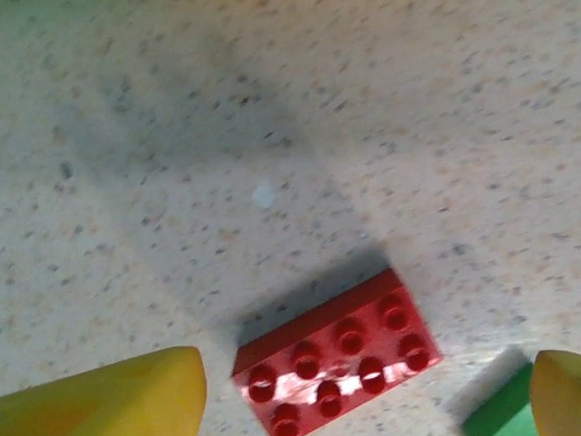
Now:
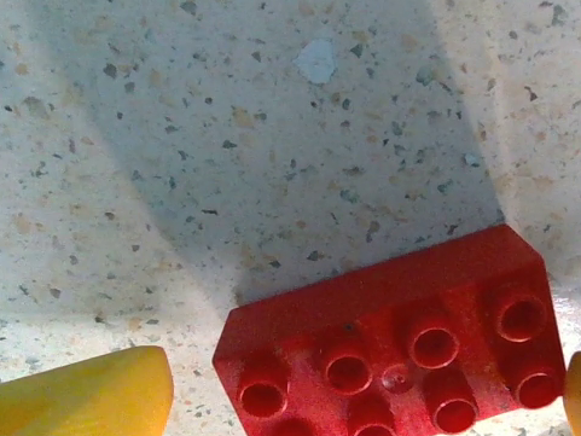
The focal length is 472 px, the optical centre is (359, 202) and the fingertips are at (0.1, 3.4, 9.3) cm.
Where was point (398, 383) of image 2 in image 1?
[339, 370]
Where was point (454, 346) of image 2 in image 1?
[365, 342]
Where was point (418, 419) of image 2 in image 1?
[355, 391]
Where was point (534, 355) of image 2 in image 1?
[412, 340]
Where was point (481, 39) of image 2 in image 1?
[352, 168]
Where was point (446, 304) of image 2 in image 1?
[359, 319]
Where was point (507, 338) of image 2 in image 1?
[392, 332]
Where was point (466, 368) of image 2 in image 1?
[376, 355]
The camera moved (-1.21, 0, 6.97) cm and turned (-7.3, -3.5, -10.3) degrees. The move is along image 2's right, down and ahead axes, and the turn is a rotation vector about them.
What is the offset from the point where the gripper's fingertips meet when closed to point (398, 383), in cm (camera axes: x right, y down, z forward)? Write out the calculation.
In image 1: (339, 370)
Lens distortion: small
Without the rotation = (339, 370) rotated by (7.3, 3.5, 10.3) degrees = (345, 301)
Disparity in y = 301 - 383 = -82 px
Pixels from centre = 301 - 202 = 99 px
Depth = (focal length * move down - pixels from centre * move ahead) / disparity = (472 * 0 - 99 * 6.97) / (-82) = (0 - 690.03) / (-82) = -690.03 / (-82) = 8.4 cm
Right of the camera = (x - centre x) * depth / focal length = (398 - 359) * 8.4 / 472 = 0.7 cm
Down from the camera = (y - centre y) * depth / focal length = (383 - 202) * 8.4 / 472 = 3.2 cm
Offset = (right, down, depth) - fingertips = (0.7, 3.2, 8.4) - (0.1, 3.4, 9.3) = (0.6, -0.2, -0.9) cm
If I closed now, would that point be between the fingertips? yes
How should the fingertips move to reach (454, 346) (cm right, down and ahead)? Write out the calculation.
In image 1: (365, 342)
Lens distortion: small
Without the rotation = (365, 342) rotated by (7.3, 3.5, 10.3) degrees = (374, 280)
Disparity in x = 374 - 454 = -80 px
Pixels from centre = 374 - 359 = 15 px
Depth = (focal length * move right - pixels from centre * move ahead) / disparity = (472 * (-1.21) - 15 * 6.97) / (-80) = (-571.12 - 104.55) / (-80) = -675.67 / (-80) = 8.4 cm
Right of the camera = (x - centre x) * depth / focal length = (454 - 359) * 8.4 / 472 = 1.7 cm
Down from the camera = (y - centre y) * depth / focal length = (346 - 202) * 8.4 / 472 = 2.6 cm
Offset = (right, down, depth) - fingertips = (1.7, 2.6, 8.4) - (0.1, 3.4, 9.3) = (1.6, -0.8, -0.9) cm
If I closed now, would that point be between the fingertips? maybe
